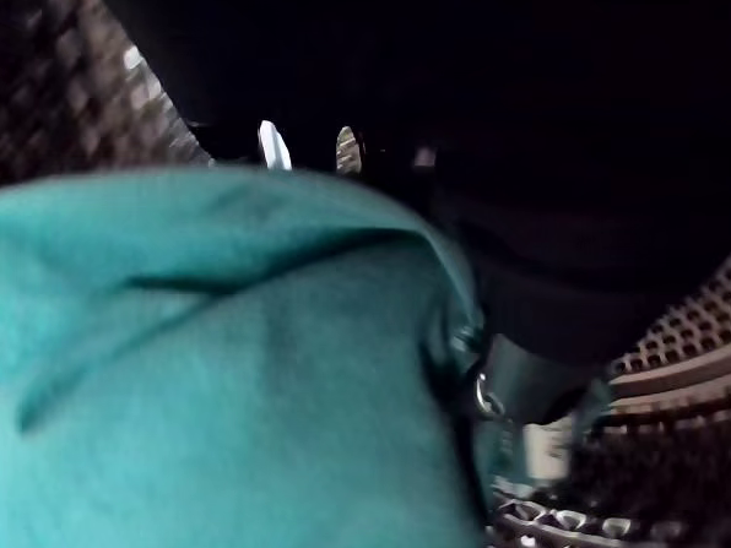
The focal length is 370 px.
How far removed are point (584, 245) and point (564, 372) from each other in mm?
42

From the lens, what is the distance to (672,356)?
1.077 feet

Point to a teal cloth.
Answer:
(216,372)

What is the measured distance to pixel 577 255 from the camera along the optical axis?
0.065 meters

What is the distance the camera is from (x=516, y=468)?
118 mm

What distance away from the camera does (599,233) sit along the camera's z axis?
0.060 metres

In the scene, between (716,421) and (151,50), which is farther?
(716,421)

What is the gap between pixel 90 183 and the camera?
79 mm

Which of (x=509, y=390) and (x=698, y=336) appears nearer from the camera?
(x=509, y=390)

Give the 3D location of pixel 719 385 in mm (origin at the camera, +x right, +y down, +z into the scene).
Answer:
(306, 96, 299)

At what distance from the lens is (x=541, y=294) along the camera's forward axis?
0.074 meters

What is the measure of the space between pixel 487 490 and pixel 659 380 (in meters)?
0.334

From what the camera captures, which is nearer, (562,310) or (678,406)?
(562,310)

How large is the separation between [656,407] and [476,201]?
0.380m

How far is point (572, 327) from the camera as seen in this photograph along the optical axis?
7.8 centimetres

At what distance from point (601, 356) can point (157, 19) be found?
0.112 metres

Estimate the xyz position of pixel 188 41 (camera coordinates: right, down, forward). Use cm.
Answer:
(-3.2, -4.2, 7.0)

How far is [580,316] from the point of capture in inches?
2.94
